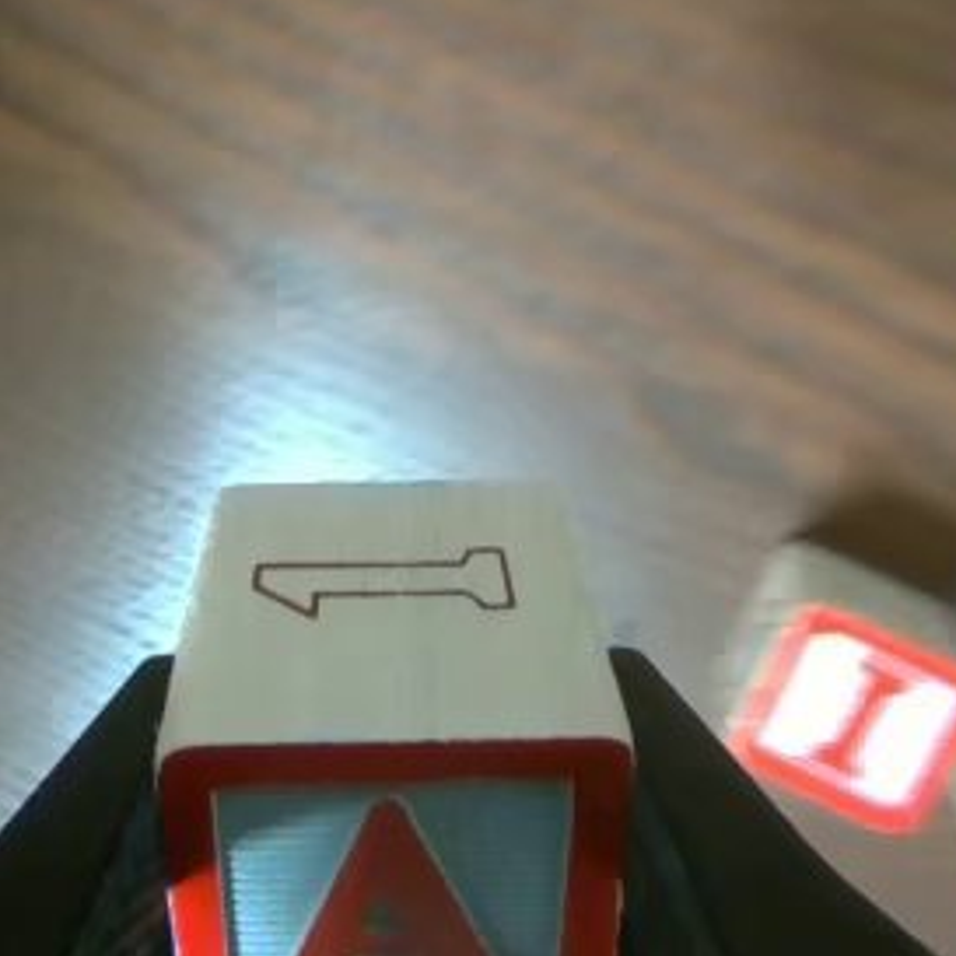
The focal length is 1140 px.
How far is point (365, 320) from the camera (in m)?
0.218
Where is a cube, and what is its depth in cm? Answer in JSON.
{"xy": [859, 684], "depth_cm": 17.5}
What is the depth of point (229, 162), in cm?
22.0
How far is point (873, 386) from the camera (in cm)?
19.8
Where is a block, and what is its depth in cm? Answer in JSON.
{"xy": [393, 740], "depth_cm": 7.2}
